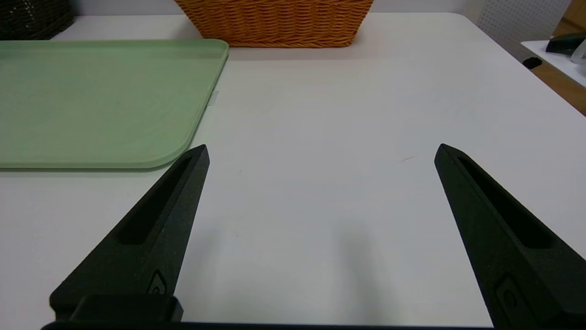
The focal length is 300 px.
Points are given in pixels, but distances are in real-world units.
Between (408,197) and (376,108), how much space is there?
0.408ft

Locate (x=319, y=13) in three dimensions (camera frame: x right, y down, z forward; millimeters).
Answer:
(32, -205, 394)

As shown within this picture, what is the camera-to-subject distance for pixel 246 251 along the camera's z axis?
0.20 metres

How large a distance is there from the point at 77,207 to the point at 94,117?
0.12 metres

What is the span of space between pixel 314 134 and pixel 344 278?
0.15m

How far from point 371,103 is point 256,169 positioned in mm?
155

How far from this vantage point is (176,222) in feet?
0.30

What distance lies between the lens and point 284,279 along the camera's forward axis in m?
0.18

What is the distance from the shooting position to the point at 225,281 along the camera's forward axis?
18.3 cm

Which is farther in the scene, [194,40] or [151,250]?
[194,40]

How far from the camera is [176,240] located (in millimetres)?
93

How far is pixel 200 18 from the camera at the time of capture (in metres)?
0.41

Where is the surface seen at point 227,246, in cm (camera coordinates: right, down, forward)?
(-4.6, 5.3, 20.1)

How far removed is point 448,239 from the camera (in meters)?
0.20

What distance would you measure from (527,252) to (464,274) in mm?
127

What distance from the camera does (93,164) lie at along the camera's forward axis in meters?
0.25

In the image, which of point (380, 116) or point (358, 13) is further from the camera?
point (358, 13)

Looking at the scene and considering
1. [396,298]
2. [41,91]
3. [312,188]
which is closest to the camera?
[396,298]

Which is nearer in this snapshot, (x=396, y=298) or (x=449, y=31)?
(x=396, y=298)

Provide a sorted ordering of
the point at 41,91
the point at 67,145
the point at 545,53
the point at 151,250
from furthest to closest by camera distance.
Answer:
the point at 545,53, the point at 41,91, the point at 67,145, the point at 151,250

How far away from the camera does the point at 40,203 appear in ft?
0.76

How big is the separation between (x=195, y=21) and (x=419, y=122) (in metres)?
0.33

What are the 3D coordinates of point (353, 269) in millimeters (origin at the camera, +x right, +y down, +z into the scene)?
(37, 64, 188)
